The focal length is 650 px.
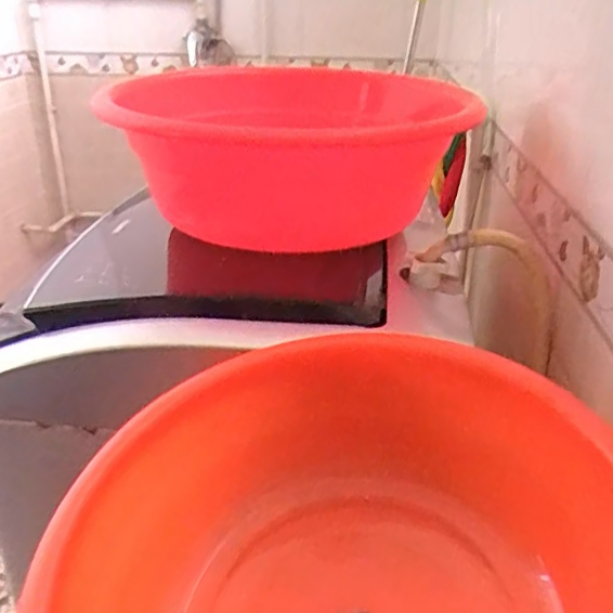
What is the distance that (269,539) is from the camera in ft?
1.752

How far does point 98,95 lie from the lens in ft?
2.217

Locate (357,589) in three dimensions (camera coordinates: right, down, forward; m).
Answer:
(0.040, 0.218, 0.498)

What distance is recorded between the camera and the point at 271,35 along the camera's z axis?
6.457 feet

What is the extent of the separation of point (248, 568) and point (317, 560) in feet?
0.183

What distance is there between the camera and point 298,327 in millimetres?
565

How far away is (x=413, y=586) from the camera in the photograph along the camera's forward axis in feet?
1.620

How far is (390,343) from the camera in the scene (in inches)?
21.25

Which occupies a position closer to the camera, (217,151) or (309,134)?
(309,134)

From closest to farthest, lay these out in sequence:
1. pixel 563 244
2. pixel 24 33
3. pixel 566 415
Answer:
pixel 566 415 < pixel 563 244 < pixel 24 33

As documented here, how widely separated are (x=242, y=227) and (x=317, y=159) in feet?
0.424

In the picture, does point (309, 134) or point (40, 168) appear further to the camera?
point (40, 168)

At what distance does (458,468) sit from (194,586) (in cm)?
22.7

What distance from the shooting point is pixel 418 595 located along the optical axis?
48.8cm

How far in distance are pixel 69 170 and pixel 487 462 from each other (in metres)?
1.975

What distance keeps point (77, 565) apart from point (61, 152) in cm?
189.3

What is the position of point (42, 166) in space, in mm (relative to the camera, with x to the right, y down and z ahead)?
(-863, -459, 2123)

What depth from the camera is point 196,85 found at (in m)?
0.792

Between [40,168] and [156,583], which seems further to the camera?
[40,168]

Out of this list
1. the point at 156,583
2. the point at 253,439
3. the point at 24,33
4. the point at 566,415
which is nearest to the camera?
the point at 566,415

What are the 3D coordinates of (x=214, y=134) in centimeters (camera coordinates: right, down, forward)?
(-8.4, -15.7, 59.3)

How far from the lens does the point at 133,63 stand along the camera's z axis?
2049 millimetres

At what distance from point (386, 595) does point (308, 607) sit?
0.060 metres
